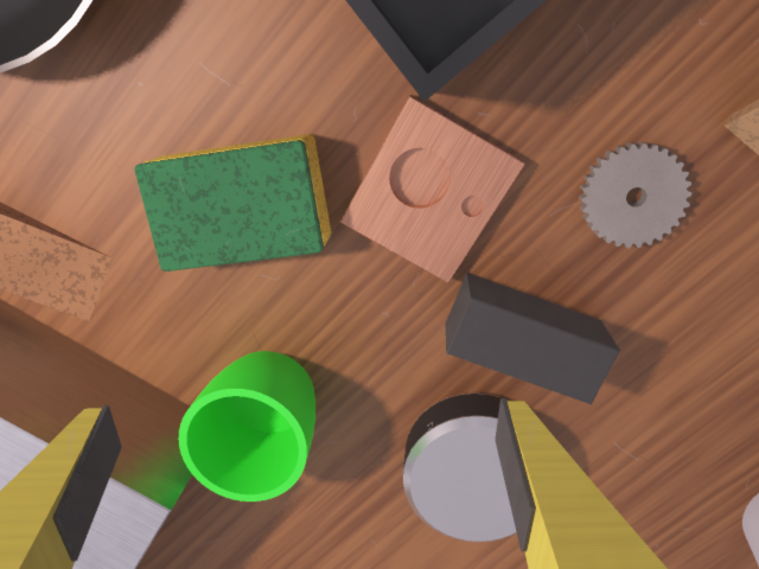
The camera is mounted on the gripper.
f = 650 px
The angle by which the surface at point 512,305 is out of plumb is 0 deg.
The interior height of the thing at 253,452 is 0.055 metres.
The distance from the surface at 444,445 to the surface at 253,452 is 0.115 metres.
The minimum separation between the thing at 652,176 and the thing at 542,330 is 0.043 metres.
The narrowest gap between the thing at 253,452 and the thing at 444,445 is 0.055 metres.
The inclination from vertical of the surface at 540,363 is 90 deg.
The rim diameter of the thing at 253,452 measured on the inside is 0.061 metres.
